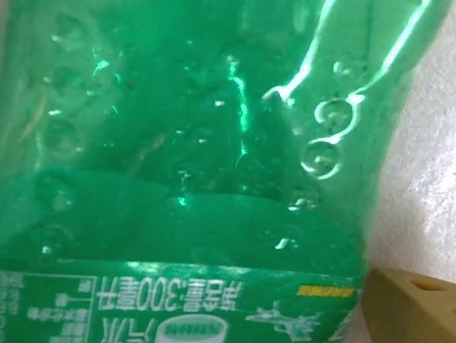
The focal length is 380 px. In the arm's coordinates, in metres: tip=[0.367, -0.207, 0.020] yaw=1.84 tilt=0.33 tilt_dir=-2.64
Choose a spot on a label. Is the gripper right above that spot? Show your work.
Label: at (162, 337)
Spot straight below the gripper: (199, 286)
Error right in the image ≈ -0.004 m
Error up in the image ≈ 0.008 m (as if seen from straight overhead; perspective puts the point's pixel below the landing spot)
Image right, in the arm's axes = (cos(yaw), sin(yaw)) = (cos(1.84), sin(1.84)) = (-0.266, 0.964)
Image up, in the arm's axes = (-sin(yaw), cos(yaw)) = (-0.964, -0.266)
Move = error right × image right + error up × image up = -0.004 × (-0.266, 0.964) + 0.008 × (-0.964, -0.266) = (-0.007, -0.006) m
Target = tip + move = (0.367, -0.207) + (-0.007, -0.006) = (0.360, -0.213) m
Length of the move = √((-0.007)² + (-0.006)²) = 0.009 m
Lined up (within 0.02 m)? 0.009 < 0.02, so yes
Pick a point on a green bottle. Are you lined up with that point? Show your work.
Green bottle: at (201, 111)
Spot straight below the gripper: (199, 286)
Error right in the image ≈ 0.002 m
Error up in the image ≈ 0.043 m
Image right, in the arm's axes = (cos(yaw), sin(yaw)) = (cos(1.84), sin(1.84)) = (-0.266, 0.964)
Image up, in the arm's axes = (-sin(yaw), cos(yaw)) = (-0.964, -0.266)
Move = error right × image right + error up × image up = 0.002 × (-0.266, 0.964) + 0.043 × (-0.964, -0.266) = (-0.042, -0.010) m
Target = tip + move = (0.367, -0.207) + (-0.042, -0.010) = (0.325, -0.217) m
Length of the move = √((-0.042)² + (-0.010)²) = 0.043 m
Lined up (within 0.02 m)? 0.043 ≥ 0.02, so no
